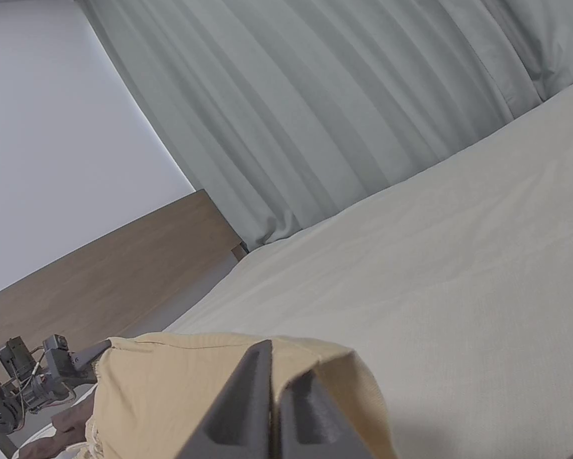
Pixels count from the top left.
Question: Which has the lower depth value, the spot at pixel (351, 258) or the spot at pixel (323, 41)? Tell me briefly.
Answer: The spot at pixel (351, 258), it seems.

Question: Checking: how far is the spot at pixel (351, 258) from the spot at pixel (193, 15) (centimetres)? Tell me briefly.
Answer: Roughly 130.1 centimetres.

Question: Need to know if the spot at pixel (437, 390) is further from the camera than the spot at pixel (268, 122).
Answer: nope

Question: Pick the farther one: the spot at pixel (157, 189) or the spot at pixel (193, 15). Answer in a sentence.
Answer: The spot at pixel (157, 189) is farther.

